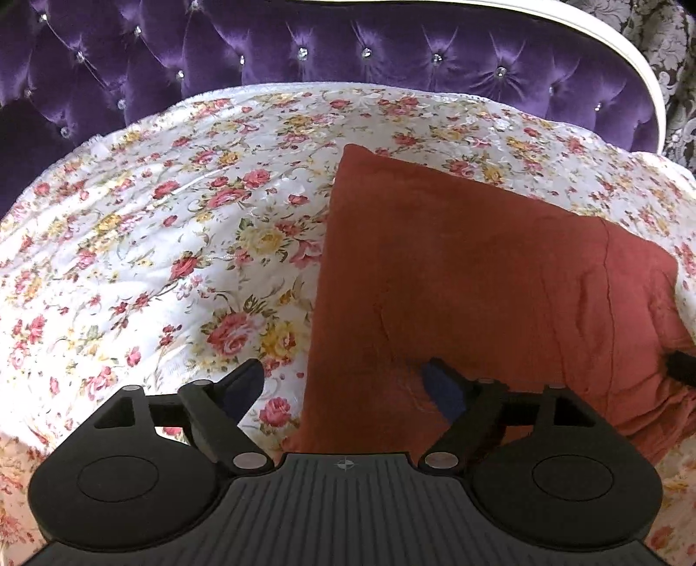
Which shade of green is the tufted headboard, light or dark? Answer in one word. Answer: Purple
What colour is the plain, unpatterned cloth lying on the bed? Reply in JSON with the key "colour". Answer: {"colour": "reddish-brown"}
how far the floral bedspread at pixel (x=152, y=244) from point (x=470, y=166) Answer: approx. 27.6 cm
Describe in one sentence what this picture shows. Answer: A black gripper is in front of a bed with a floral bedspread, a plain reddish-brown cloth lying on it, and a tufted purple headboard behind.
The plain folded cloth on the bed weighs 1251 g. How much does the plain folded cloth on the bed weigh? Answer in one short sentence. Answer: It weighs 1251 g.
